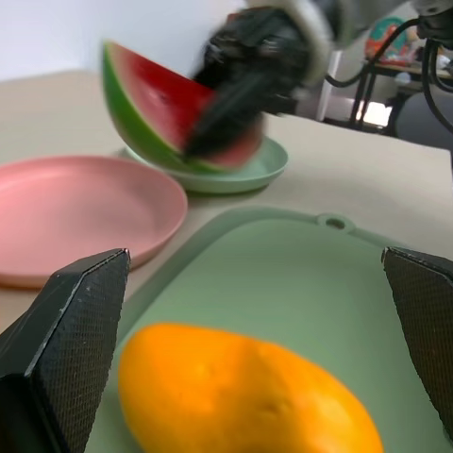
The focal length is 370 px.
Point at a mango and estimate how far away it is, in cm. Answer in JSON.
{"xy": [203, 391], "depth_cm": 13.7}
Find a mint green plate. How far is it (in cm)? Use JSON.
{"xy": [268, 164], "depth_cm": 45.1}
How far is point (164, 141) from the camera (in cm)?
22.7
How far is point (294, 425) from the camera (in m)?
0.126
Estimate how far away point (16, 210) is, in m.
0.324
